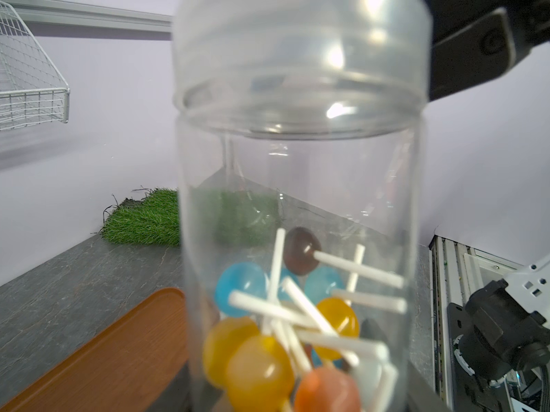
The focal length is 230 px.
depth at the spot at (546, 283): 24.1 centimeters
the spot at (129, 311) distance from viewpoint: 39.9 centimeters
depth at the spot at (466, 348): 33.0 centimeters
nearer to lens (the spot at (22, 146) / the spot at (518, 313)): The spot at (518, 313)
the spot at (129, 40) depth from viewpoint: 51.7 centimeters
distance between the spot at (197, 371) and the spot at (518, 313): 37.6 centimeters
